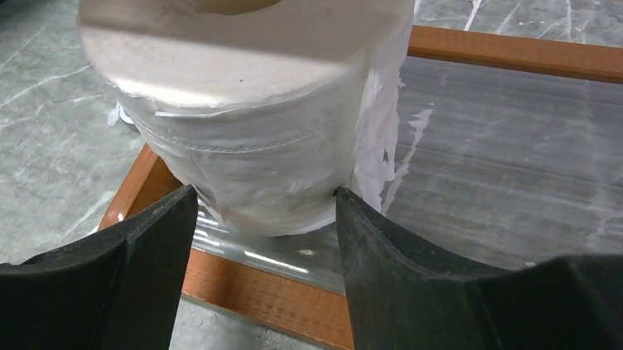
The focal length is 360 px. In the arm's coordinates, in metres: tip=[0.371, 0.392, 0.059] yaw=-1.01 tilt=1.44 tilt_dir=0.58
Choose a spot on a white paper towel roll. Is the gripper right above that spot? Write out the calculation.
White paper towel roll: pixel (248, 56)
Going straight down, the gripper lands at: (264, 194)
Offset right in the picture ≈ 0.010 m (measured parallel to the ground, though from here the point appears left of the landing spot)
Offset up in the picture ≈ 0.002 m
Picture right, in the arm's axes = (cos(yaw), sin(yaw)) = (cos(-1.01), sin(-1.01)) = (0.532, -0.847)
Picture up, in the arm's axes = (-sin(yaw), cos(yaw)) = (0.847, 0.532)
Move = offset right × picture right + offset up × picture up = 0.010 × (0.532, -0.847) + 0.002 × (0.847, 0.532) = (0.007, -0.007) m
Goal = tip + move = (0.371, 0.392) + (0.007, -0.007) = (0.378, 0.385) m
Length of the move = √(0.007² + (-0.007)²) = 0.010 m
Lined up (within 0.02 m)? 0.010 < 0.02, so yes
